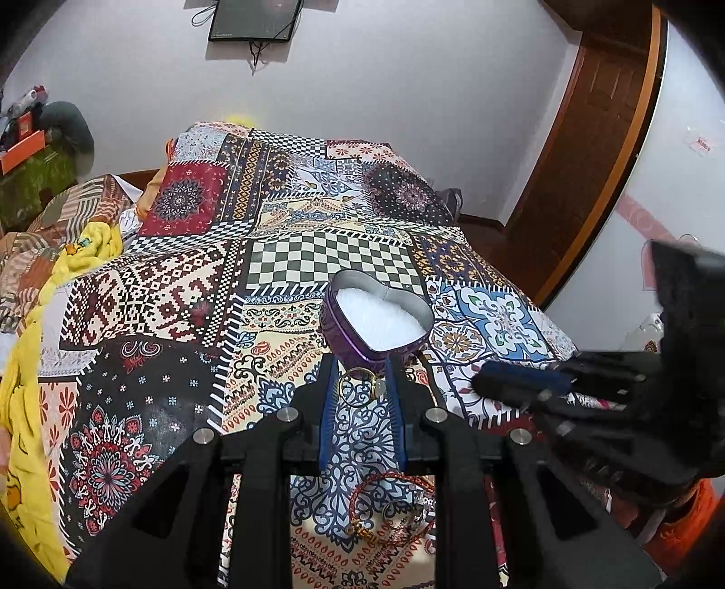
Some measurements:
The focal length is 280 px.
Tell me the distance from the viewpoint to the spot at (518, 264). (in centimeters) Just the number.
186.7

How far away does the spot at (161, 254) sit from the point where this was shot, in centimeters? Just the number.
26.6

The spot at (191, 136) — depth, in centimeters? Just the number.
49.7

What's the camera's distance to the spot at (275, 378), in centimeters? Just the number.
19.7

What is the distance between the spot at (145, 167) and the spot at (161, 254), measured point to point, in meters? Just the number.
1.374

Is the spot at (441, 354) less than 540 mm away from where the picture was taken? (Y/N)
Y

